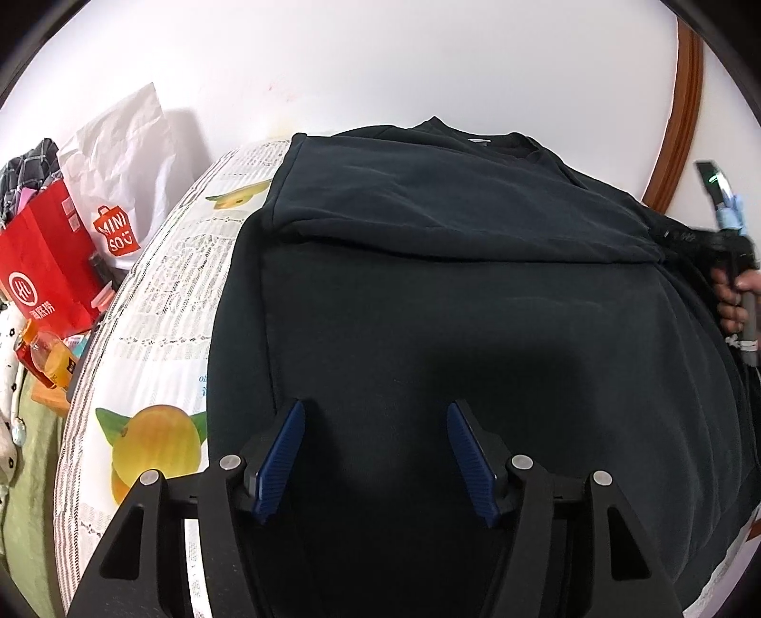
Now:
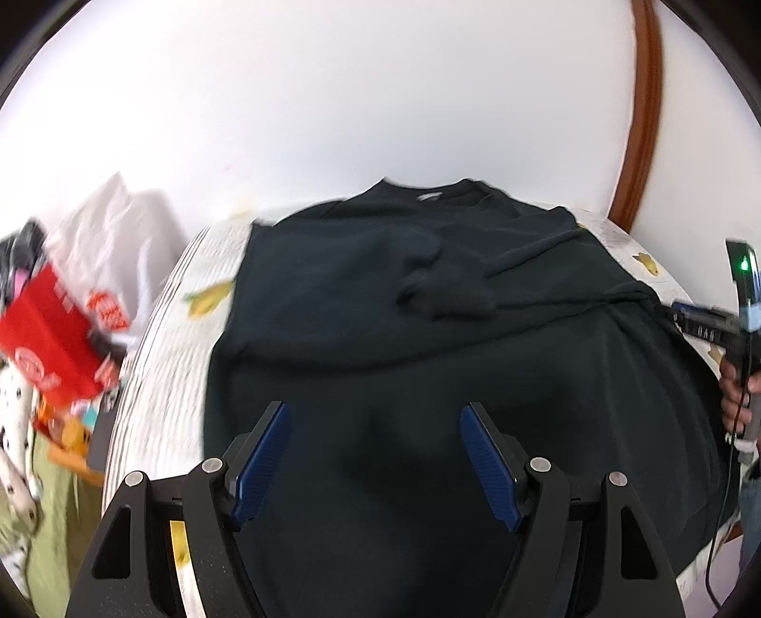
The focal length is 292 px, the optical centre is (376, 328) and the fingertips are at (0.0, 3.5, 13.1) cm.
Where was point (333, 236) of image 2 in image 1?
[386, 150]
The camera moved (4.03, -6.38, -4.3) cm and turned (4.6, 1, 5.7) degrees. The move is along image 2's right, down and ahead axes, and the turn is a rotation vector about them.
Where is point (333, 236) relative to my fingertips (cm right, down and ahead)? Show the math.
In image 1: (386, 150)
Lens distortion: too large to triangulate
Depth by eye ~ 34.6 cm
Right of the camera ~ -5.2 cm
Down from the camera ~ -11.4 cm
From the fingertips = (right, down, depth) - fingertips = (-5.2, -11.4, 34.6) - (0.0, 3.5, 13.1) = (-5.2, -14.9, 21.5) cm
If I closed now, would that point be between the fingertips? no
